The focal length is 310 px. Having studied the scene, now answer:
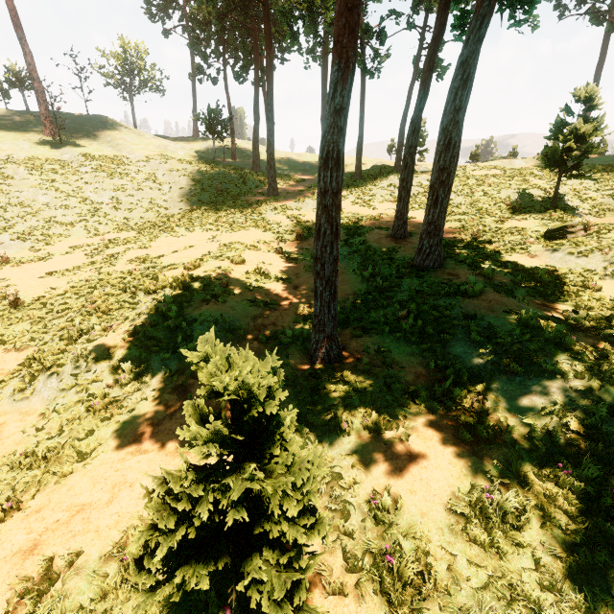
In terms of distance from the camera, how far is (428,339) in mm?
8102

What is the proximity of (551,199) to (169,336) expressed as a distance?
23.9m

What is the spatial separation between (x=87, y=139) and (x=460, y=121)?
41726 millimetres

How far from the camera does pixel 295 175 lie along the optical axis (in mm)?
38750

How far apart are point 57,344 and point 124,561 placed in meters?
8.42

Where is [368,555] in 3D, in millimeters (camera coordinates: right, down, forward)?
(822, 3307, 4078)

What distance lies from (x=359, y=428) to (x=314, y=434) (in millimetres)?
858

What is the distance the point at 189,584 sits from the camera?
2.64 metres

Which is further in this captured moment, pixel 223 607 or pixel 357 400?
pixel 357 400

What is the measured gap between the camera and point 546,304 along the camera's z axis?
9359 millimetres

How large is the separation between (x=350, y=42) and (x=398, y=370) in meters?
6.49

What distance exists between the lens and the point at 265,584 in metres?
2.60

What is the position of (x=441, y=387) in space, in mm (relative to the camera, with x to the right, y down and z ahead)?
(2802, 1666, 6383)

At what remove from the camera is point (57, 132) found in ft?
112

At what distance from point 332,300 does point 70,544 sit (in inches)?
238

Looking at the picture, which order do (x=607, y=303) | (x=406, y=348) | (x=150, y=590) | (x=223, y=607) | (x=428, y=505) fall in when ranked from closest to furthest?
(x=150, y=590) < (x=223, y=607) < (x=428, y=505) < (x=406, y=348) < (x=607, y=303)

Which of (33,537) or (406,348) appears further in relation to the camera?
(406,348)

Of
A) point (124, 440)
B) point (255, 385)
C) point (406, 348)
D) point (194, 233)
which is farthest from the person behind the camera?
point (194, 233)

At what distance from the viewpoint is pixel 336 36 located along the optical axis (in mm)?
5270

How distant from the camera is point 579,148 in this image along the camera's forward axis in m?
16.6

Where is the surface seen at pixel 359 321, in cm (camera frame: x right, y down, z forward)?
(166, 47, 974)

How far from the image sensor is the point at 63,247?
20391mm

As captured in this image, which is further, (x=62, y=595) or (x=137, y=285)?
(x=137, y=285)
